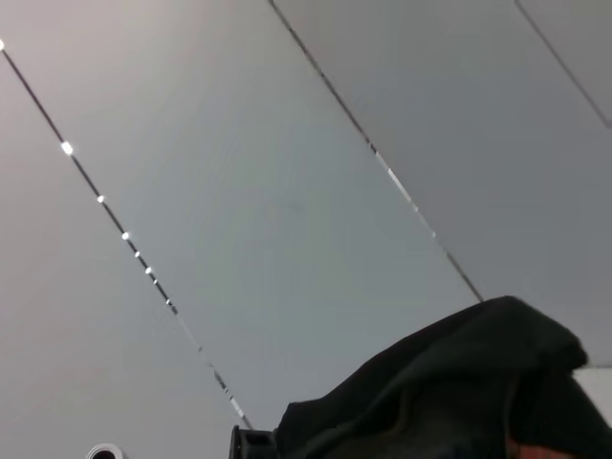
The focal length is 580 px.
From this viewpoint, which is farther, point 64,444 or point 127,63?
point 127,63

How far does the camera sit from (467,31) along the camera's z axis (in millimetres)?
699

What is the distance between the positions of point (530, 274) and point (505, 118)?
232mm

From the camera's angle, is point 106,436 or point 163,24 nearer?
point 106,436

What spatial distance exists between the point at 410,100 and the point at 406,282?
0.925 ft

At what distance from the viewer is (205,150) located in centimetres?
88.2

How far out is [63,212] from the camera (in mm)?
817

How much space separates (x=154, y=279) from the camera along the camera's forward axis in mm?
828

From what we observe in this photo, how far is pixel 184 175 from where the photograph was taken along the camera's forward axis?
867mm

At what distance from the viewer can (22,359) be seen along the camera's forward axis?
0.767 m

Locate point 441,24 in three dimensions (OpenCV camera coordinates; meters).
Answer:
(0.160, -0.256, 0.724)

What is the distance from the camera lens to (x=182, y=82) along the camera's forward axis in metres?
0.895

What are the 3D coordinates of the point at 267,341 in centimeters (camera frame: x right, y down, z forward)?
(-6.6, 16.2, 84.7)

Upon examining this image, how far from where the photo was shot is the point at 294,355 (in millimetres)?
852

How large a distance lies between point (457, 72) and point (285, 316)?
16.36 inches

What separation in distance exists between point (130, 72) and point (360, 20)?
1.154 ft

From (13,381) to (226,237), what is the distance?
33.5cm

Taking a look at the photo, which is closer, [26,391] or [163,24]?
[26,391]

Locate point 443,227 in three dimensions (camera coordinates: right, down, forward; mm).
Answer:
(204, -6, 905)

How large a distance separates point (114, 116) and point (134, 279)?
245 millimetres

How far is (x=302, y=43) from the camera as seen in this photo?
95.2 centimetres
